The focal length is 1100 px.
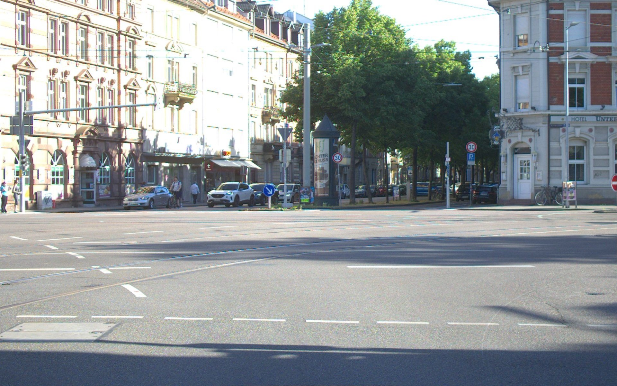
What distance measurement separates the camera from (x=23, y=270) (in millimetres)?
16211

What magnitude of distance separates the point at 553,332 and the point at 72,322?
4623 millimetres

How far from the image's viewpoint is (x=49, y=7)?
6311 centimetres

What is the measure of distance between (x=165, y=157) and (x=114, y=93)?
827 cm

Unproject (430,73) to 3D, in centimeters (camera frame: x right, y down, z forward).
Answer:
(778, -721, 6902)

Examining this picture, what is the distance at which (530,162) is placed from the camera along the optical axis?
59219 mm

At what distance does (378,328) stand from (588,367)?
8.16 ft

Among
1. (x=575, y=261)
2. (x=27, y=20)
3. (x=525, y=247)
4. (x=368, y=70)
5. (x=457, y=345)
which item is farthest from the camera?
(x=368, y=70)

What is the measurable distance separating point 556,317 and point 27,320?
543 centimetres

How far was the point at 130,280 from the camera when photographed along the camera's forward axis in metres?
14.6

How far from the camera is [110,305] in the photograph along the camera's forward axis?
11.9 metres

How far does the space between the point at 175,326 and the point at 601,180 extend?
49.9 meters

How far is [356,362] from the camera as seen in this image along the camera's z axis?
8.73 meters

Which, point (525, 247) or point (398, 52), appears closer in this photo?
point (525, 247)

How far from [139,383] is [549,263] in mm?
11195

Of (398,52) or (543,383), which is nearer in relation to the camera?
(543,383)

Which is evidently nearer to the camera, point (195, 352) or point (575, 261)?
point (195, 352)

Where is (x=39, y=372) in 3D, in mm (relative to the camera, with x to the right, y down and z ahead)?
(-1930, 1318, 7966)

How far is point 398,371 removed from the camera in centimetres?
837

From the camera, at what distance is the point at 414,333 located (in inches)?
404

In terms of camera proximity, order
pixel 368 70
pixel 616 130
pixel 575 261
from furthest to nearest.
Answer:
pixel 368 70 > pixel 616 130 > pixel 575 261

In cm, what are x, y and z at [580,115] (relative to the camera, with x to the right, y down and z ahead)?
(1425, -377, 5729)

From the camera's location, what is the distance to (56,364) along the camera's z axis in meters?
8.24
